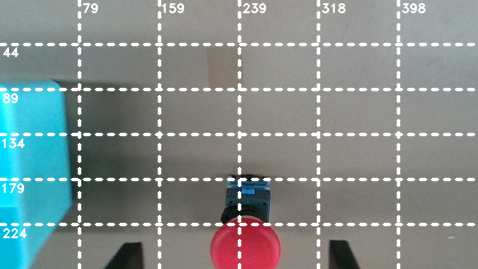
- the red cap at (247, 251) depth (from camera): 21cm
